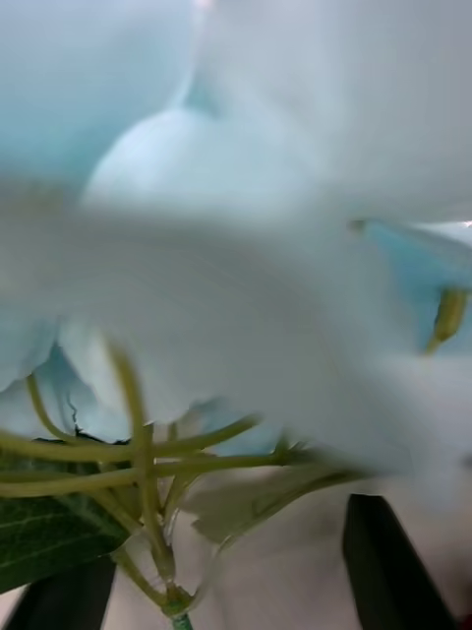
Q1. Say how far the surface at (x=288, y=528) is from the surface at (x=454, y=507). Use metres. Just the number.
A1. 0.049

Q2. Please report the distance between the lens and the surface at (x=325, y=596). Use metres. Just the number.
A2. 0.111

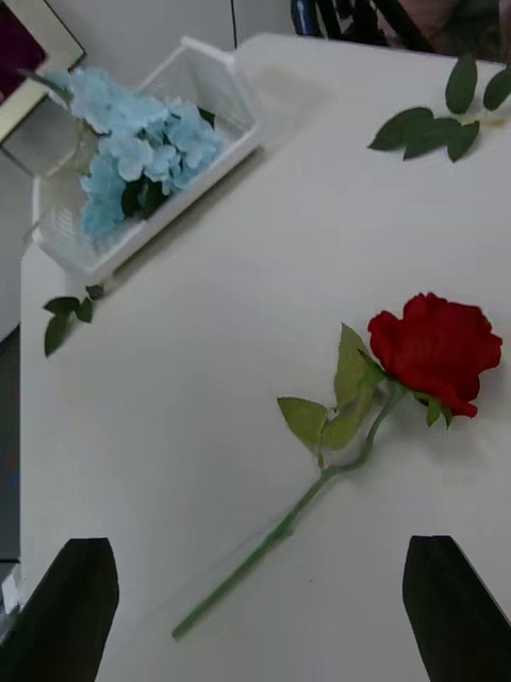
Q3. Say how far the surface at (x=101, y=51) is from the surface at (x=444, y=234). Use metres. Just the number.
A3. 2.135

Q4. Please report the distance between the lens and the surface at (x=114, y=469). Use metres. Just the number.
A4. 0.437

